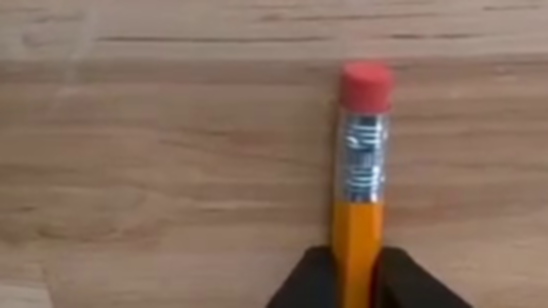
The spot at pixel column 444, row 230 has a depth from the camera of 4.3 inches.
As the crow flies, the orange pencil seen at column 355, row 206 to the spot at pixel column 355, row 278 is 0.5 inches.
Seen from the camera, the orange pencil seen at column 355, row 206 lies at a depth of 3.9 inches.
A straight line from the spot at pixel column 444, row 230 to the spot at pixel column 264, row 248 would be 1.2 inches long.
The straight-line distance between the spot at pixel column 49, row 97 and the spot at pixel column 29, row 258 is 1.2 inches.
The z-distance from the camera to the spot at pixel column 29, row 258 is 4.3 inches.
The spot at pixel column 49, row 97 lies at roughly 3.8 inches from the camera.
